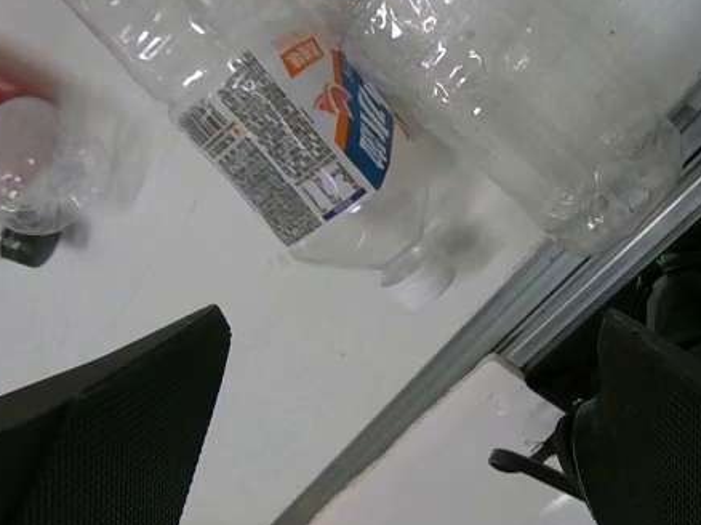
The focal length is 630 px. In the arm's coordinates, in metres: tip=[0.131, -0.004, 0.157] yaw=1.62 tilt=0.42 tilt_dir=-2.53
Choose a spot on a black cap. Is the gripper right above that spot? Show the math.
Black cap: at (26, 250)
Spot straight below the gripper: (504, 117)
Gap right in the picture ~ -0.258 m
Gap up in the picture ~ -0.087 m
Picture right, in the arm's axes = (cos(yaw), sin(yaw)) = (cos(1.62), sin(1.62)) = (-0.049, 0.999)
Picture up, in the arm's axes = (-sin(yaw), cos(yaw)) = (-0.999, -0.049)
Move = gap right * picture right + gap up * picture up = -0.258 * (-0.049, 0.999) + (-0.087) * (-0.999, -0.049) = (0.100, -0.253) m
New position = tip + move = (0.131, -0.004) + (0.100, -0.253) = (0.231, -0.257) m
Length of the move = sqrt(0.100**2 + (-0.253)**2) = 0.272 m
Lined up (within 0.02 m)? 0.272 >= 0.02, so no
